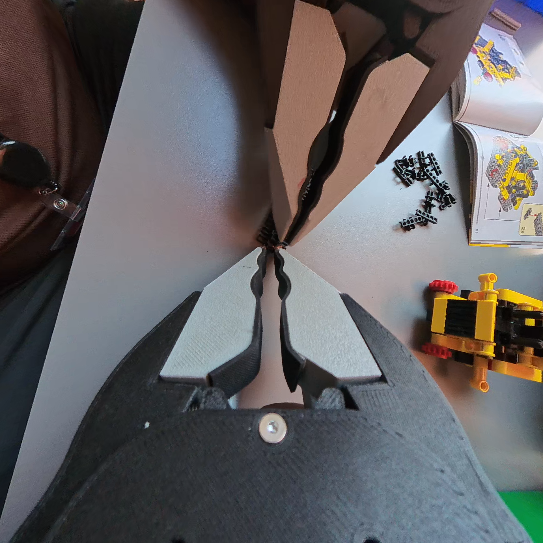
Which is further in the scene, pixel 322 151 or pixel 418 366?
pixel 322 151

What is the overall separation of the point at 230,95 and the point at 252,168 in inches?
2.18

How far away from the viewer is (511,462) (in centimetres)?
18.3

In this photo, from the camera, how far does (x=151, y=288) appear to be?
13.5 cm

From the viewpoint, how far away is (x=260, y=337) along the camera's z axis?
0.264 ft

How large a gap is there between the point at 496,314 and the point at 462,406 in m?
0.09

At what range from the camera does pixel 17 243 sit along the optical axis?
0.20 meters

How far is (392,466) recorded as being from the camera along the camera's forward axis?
0.04 meters

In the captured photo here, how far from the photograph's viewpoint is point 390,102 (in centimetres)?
10.2

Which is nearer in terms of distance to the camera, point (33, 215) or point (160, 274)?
point (160, 274)

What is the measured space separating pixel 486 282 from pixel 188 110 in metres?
0.25

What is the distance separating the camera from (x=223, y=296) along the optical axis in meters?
0.09

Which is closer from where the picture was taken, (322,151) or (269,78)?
(269,78)

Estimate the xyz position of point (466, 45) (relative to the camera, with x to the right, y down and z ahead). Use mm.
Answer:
(80, -93, 94)

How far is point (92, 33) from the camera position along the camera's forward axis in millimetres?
258

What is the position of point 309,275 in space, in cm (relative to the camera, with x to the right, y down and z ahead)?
(1.8, 0.2, 10.8)

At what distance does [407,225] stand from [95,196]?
0.713 feet
